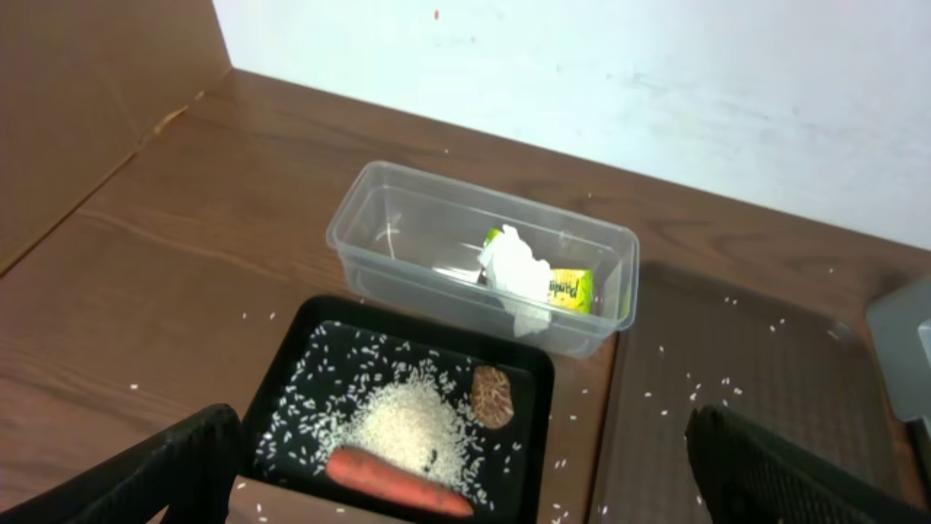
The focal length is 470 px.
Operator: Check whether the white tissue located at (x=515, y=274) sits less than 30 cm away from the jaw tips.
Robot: No
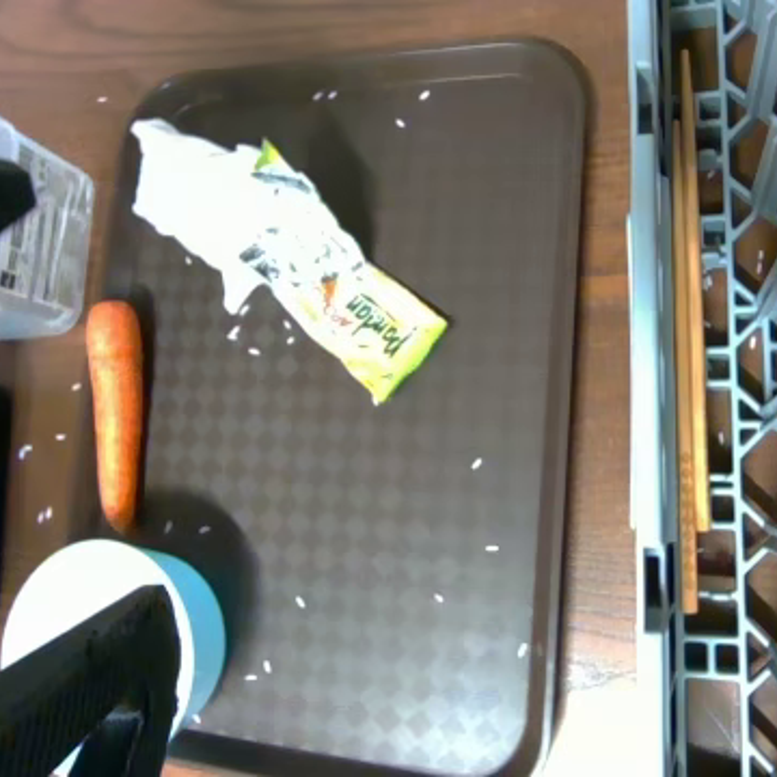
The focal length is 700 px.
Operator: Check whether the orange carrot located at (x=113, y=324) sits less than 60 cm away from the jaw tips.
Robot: Yes
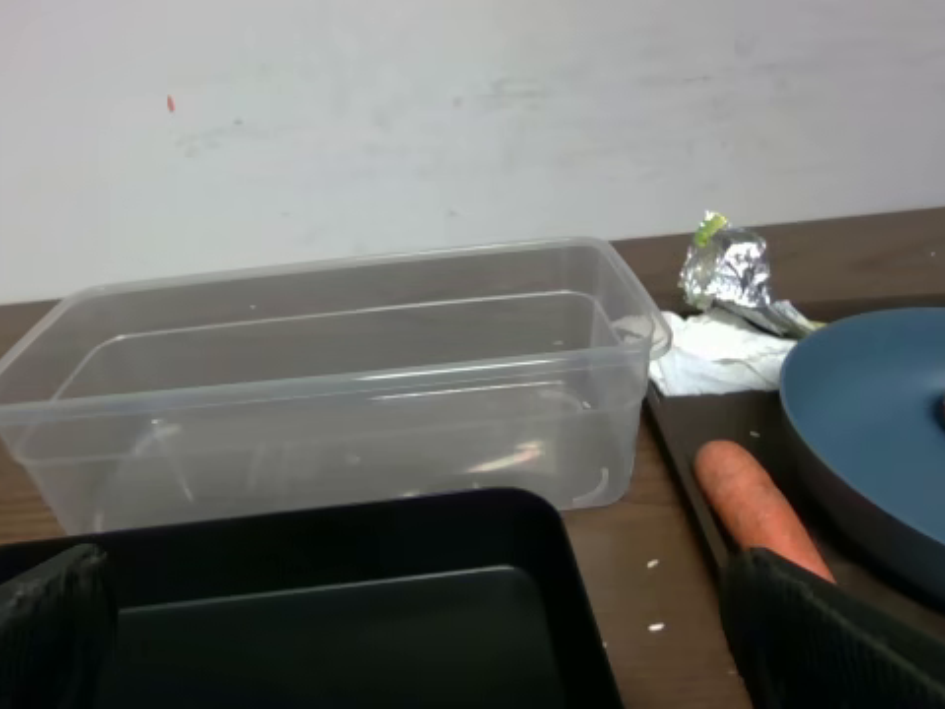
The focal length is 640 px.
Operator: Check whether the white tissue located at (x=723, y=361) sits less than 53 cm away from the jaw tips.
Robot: Yes
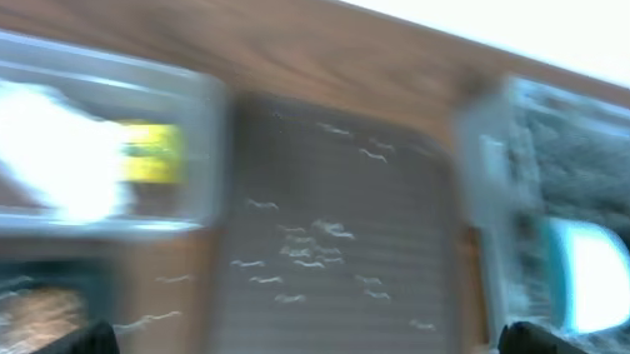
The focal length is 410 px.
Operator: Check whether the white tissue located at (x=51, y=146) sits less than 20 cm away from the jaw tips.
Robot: No
